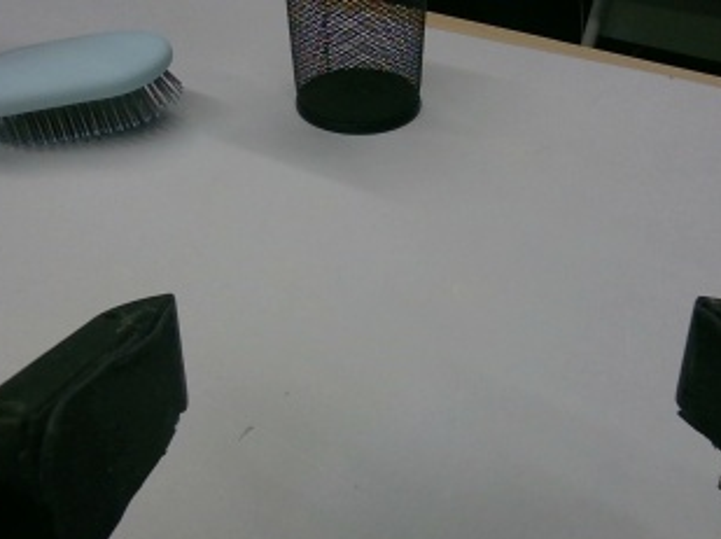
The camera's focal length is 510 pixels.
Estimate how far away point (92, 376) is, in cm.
6.0
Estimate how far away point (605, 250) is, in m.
0.244
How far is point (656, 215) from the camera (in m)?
0.265
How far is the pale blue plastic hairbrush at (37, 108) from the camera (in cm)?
28.2
